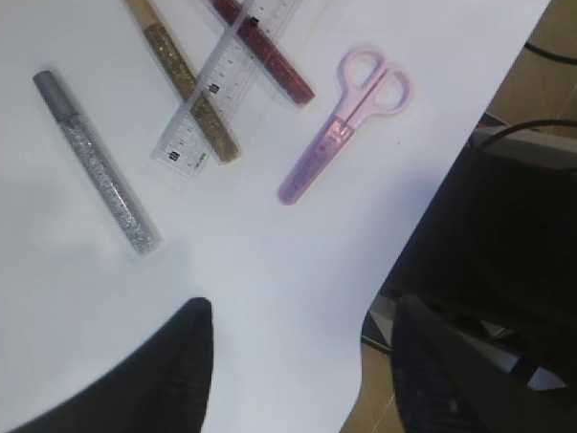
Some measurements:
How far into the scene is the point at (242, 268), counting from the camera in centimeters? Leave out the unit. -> 32.3
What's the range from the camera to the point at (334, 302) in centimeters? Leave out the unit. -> 33.0
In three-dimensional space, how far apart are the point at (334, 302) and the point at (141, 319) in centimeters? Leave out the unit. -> 13.1
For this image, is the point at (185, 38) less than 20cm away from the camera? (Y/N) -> N
